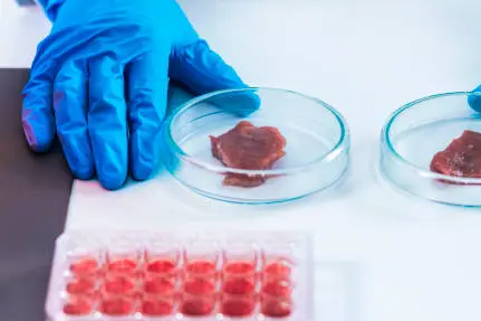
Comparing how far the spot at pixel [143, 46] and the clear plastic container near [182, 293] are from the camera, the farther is the spot at pixel [143, 46].
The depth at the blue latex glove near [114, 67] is 74.5 centimeters.
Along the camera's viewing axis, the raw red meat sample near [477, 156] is 72.6 centimeters out.
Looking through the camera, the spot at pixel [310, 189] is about 70.8 centimeters away.
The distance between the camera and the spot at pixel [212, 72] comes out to 77.0 centimeters.
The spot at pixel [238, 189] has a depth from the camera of 70.5 centimeters.
